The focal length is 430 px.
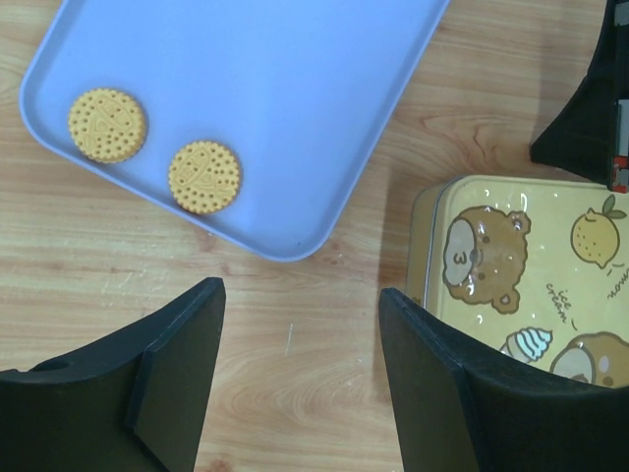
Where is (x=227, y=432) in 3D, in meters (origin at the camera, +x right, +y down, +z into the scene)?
(-0.062, 0.138, 0.295)

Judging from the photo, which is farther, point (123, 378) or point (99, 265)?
point (99, 265)

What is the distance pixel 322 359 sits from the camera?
0.990 ft

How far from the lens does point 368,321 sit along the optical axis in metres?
0.30

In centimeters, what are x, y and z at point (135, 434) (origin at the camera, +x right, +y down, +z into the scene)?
(-3.1, 3.4, 7.2)

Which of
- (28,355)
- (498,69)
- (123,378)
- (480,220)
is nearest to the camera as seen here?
(123,378)

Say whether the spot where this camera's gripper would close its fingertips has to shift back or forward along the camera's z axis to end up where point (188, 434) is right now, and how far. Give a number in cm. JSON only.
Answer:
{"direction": "back", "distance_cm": 4.4}

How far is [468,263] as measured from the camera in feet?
0.80

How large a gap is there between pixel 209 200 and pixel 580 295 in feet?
0.77

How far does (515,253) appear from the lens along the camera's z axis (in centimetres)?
24.6

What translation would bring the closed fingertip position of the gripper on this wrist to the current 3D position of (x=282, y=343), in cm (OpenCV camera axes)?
(-1.8, 5.6, 14.9)

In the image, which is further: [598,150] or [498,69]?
[498,69]

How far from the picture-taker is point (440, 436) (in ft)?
0.27

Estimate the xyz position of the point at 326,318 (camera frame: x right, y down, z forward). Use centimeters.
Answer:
(0.8, 5.8, 30.2)

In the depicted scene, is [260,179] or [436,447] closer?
[436,447]

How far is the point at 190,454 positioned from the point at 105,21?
0.28 m

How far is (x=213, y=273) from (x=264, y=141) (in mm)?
98

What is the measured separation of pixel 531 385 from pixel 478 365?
1.4 cm

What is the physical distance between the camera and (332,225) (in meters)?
0.29

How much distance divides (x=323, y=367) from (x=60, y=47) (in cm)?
28.0

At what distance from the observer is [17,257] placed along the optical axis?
277 millimetres

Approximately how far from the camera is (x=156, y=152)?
282 millimetres

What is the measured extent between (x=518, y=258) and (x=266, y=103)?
0.19 metres

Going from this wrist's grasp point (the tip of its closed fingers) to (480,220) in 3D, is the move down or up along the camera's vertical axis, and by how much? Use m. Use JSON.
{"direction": "up", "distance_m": 0.029}

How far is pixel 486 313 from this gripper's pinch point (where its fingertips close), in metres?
0.14

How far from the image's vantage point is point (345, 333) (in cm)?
30.3

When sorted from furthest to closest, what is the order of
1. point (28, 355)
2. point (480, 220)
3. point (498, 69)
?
point (498, 69)
point (28, 355)
point (480, 220)
